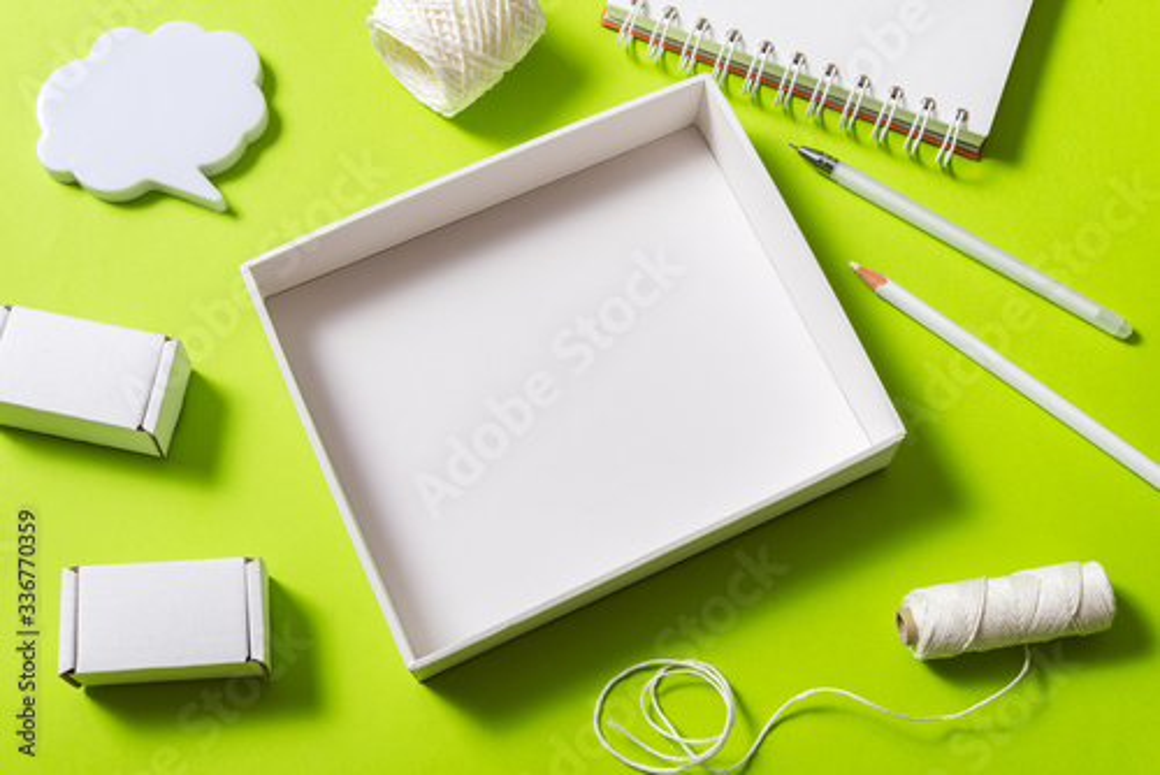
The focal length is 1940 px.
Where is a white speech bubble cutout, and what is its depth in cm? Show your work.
Location: (151, 112)
Edge pixels: (38, 145), (261, 84)
Apparent size = sqrt((261 - 38)**2 + (145 - 84)**2) = 231 px
Real size ~ 8.8 cm
Depth = focal length * real size / apparent size = 1940 * 8.8 / 231 = 73.9 cm
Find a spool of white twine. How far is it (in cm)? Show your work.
Location: (1008, 611)
Edge pixels: (899, 627), (1114, 592)
Apparent size = sqrt((1114 - 899)**2 + (627 - 592)**2) = 218 px
Real size ~ 7.7 cm
Depth = focal length * real size / apparent size = 1940 * 7.7 / 218 = 68.5 cm
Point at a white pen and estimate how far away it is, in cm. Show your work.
Location: (968, 242)
Edge pixels: (792, 145), (1131, 335)
Apparent size = sqrt((1131 - 792)**2 + (335 - 145)**2) = 389 px
Real size ~ 14.6 cm
Depth = focal length * real size / apparent size = 1940 * 14.6 / 389 = 72.8 cm
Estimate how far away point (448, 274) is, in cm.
72.2
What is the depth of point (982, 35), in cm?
74.2
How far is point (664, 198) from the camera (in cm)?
73.3
